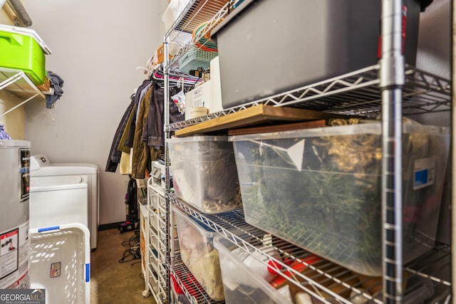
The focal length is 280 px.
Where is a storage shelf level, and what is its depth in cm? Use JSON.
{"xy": [353, 97], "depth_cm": 94.8}
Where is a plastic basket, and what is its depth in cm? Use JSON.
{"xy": [196, 59], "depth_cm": 177.5}
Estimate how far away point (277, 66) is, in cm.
89.4
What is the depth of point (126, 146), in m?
2.260
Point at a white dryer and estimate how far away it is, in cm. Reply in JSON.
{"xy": [63, 176], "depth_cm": 248.9}
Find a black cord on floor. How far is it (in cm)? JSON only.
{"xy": [132, 249], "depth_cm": 270.5}
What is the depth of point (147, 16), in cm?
339.0
